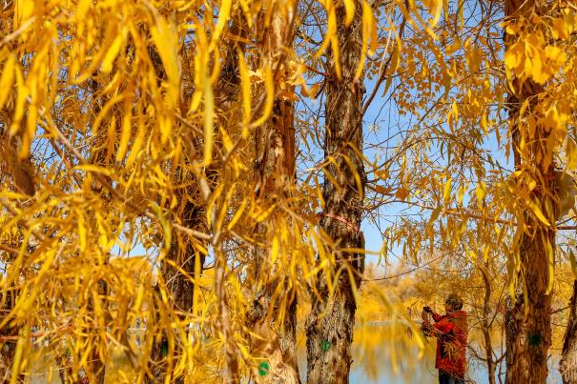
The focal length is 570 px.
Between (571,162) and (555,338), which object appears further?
(555,338)

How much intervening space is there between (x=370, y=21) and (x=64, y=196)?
0.46m

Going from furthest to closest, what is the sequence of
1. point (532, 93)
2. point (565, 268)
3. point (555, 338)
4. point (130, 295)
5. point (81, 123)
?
1. point (555, 338)
2. point (565, 268)
3. point (532, 93)
4. point (81, 123)
5. point (130, 295)

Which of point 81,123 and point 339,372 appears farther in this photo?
point 339,372

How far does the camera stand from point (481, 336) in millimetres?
6932

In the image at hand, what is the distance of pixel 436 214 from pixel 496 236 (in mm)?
662

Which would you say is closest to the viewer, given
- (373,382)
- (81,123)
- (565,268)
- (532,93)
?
(81,123)

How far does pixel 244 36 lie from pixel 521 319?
1.51m

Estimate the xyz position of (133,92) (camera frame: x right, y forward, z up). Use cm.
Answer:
(-18, 66, 12)

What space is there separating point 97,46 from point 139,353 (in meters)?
0.50

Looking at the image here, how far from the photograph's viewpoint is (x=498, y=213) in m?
1.68

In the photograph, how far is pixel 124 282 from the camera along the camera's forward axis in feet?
2.58

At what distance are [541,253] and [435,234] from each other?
1.42 ft

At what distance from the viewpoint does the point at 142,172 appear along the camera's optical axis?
2.43ft

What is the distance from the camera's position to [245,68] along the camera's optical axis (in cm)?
64

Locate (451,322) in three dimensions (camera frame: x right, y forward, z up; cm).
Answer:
(114, 400, -92)

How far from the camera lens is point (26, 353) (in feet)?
2.38

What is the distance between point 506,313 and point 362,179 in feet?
2.86

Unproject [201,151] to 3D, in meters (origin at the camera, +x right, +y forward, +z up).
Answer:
(-0.27, 1.75, 0.13)

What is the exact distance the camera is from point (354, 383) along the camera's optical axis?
41.8 ft

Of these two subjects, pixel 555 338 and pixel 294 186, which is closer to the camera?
pixel 294 186

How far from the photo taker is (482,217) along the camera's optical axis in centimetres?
152

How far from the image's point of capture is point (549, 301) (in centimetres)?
211
